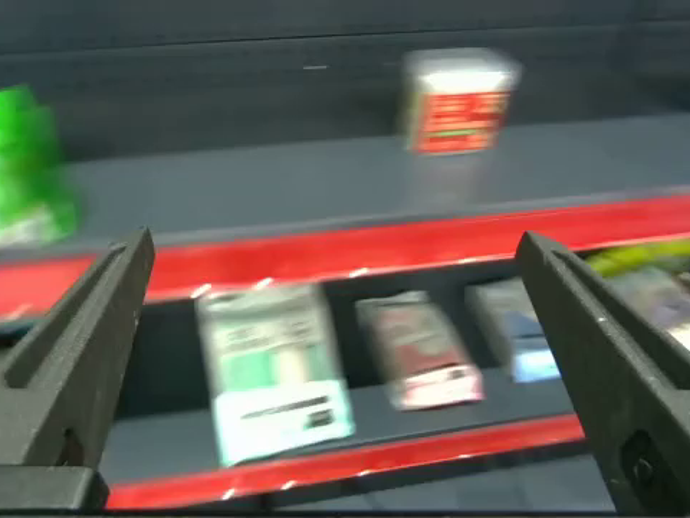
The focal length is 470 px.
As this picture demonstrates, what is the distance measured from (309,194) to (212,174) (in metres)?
0.105

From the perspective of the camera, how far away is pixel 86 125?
535 millimetres

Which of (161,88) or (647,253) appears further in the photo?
(647,253)

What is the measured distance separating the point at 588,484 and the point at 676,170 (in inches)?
35.07

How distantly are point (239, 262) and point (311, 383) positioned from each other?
361 mm

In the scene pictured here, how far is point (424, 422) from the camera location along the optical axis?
72.7 centimetres

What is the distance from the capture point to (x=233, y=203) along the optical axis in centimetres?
41.4

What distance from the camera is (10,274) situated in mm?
350

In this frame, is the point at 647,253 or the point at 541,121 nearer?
the point at 541,121

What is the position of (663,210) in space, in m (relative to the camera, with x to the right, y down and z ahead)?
(0.273, -0.041, 0.435)

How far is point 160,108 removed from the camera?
569mm

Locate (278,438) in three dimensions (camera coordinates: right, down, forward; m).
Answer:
(-0.097, 0.254, 0.662)

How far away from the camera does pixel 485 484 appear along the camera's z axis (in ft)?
3.544

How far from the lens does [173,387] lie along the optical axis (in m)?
0.768

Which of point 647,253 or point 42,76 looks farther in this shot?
point 647,253

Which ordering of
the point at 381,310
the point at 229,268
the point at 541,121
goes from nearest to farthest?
the point at 229,268 < the point at 541,121 < the point at 381,310

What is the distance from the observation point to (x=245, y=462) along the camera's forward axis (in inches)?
26.22

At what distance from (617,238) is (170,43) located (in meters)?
0.539

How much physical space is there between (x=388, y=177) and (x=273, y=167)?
0.372 feet

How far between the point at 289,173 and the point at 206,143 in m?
0.118

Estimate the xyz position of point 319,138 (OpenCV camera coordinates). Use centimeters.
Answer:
(-2.9, -13.0, 51.8)

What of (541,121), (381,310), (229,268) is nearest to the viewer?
(229,268)

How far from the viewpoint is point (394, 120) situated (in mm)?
553
